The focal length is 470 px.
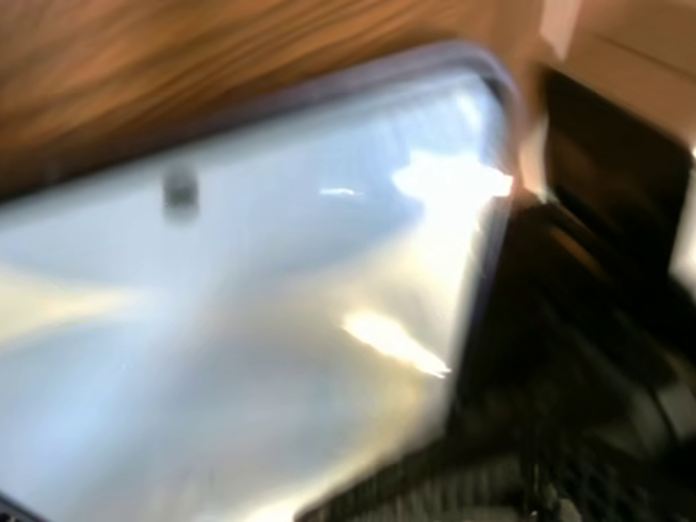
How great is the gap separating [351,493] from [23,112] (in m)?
0.12

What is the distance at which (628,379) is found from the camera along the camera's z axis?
0.397 feet

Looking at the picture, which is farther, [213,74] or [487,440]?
[213,74]

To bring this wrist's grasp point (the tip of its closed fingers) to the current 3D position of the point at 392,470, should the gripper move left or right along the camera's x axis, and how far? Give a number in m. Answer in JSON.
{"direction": "right", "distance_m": 0.018}

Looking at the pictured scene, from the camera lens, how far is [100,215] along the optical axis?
0.446 feet

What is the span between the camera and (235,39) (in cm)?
15.2

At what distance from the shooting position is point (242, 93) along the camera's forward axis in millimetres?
162

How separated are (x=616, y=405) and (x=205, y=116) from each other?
14.5cm

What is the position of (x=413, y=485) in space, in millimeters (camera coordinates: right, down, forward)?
(15, 51, 108)

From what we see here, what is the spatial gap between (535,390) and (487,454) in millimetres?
31

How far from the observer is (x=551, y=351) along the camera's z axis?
0.13m

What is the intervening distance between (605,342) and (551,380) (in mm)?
18

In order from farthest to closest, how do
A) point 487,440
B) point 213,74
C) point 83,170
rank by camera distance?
point 213,74 > point 83,170 > point 487,440

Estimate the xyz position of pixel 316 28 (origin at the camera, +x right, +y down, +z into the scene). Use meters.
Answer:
(-0.012, -0.089, 0.178)

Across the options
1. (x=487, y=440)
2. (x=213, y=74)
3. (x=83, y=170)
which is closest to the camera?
(x=487, y=440)

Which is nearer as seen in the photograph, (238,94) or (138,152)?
(138,152)

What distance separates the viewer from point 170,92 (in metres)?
0.14

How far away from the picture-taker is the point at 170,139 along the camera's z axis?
0.479 ft

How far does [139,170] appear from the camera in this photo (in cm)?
14.1

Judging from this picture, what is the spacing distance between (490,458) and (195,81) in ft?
0.44

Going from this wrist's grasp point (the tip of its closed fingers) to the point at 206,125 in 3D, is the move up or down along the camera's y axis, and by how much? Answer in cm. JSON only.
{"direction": "up", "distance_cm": 7.9}

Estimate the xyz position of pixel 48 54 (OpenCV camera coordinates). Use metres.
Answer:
(-0.073, -0.050, 0.109)

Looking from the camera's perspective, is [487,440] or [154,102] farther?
[154,102]

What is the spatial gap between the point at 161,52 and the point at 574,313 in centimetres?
13.8

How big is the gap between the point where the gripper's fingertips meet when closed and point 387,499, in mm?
35

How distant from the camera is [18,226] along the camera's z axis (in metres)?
0.12

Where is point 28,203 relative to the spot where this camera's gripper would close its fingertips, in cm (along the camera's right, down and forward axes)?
(-7.7, -4.9, 2.3)
